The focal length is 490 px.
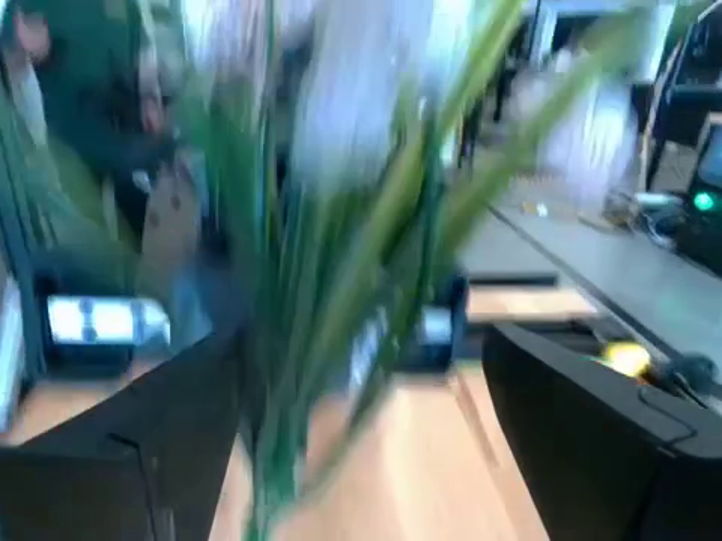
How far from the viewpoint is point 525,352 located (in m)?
0.09

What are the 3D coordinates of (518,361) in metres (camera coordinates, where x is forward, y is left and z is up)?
(0.094, -0.029, -0.017)

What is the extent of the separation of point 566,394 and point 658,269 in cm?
342.7

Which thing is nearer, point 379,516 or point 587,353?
point 379,516

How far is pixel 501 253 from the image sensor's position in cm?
306.9

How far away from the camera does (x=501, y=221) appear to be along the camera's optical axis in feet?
11.87

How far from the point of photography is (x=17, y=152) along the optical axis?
18.18 inches

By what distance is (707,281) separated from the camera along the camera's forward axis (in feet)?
9.65

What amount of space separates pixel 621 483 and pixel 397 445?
446 mm

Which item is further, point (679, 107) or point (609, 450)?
point (679, 107)

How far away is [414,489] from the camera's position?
17.46 inches

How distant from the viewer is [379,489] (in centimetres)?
44.0

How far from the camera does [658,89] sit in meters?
3.30

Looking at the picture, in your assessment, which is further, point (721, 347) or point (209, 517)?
point (721, 347)

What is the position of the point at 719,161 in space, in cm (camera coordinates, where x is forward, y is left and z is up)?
(313.7, -214.6, 65.7)

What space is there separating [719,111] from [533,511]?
11.876 ft

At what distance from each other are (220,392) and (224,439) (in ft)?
0.04

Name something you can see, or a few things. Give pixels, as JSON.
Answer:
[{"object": "blurred stems", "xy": [328, 301]}]
